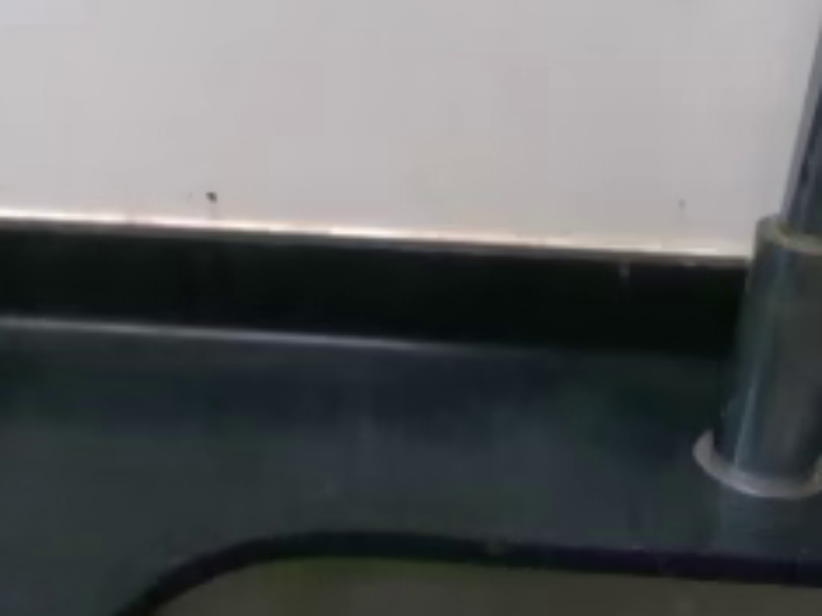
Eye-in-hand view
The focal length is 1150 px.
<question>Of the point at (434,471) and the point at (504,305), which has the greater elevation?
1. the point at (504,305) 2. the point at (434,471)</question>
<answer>1</answer>
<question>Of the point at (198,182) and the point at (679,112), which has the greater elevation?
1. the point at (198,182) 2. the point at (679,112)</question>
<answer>2</answer>
